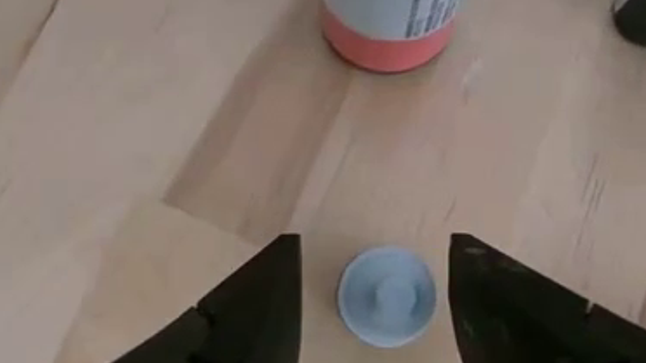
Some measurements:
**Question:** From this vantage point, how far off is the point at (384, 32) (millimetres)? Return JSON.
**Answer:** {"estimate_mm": 119}

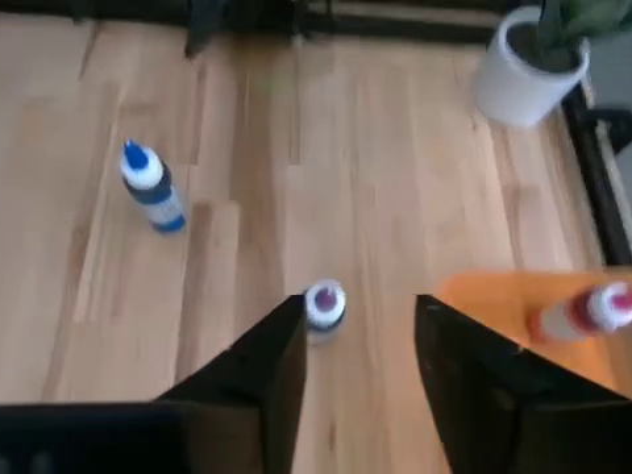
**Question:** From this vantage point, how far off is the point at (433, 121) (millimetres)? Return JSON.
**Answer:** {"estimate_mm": 462}

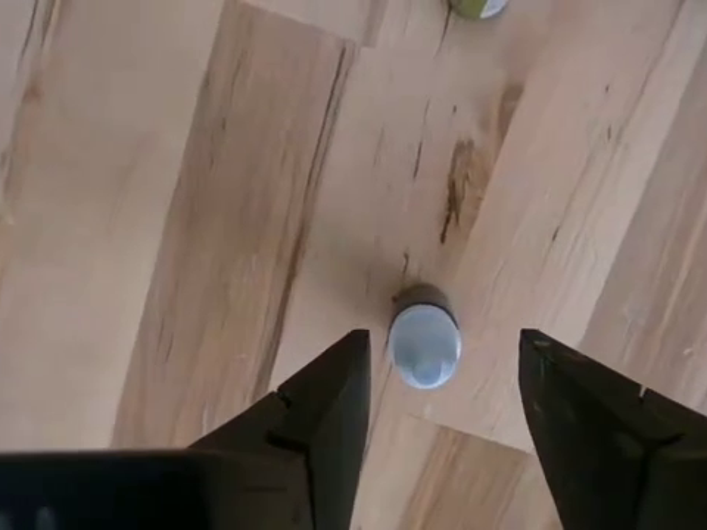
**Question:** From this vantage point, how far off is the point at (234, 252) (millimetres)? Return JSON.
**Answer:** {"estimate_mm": 148}

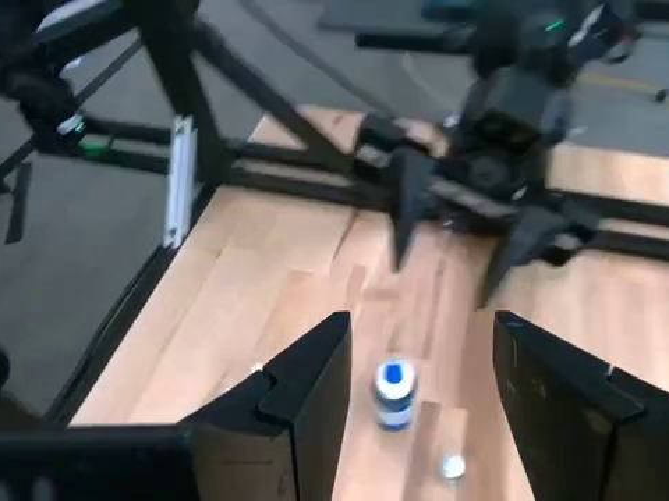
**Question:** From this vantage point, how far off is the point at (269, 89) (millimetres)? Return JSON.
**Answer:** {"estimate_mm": 495}

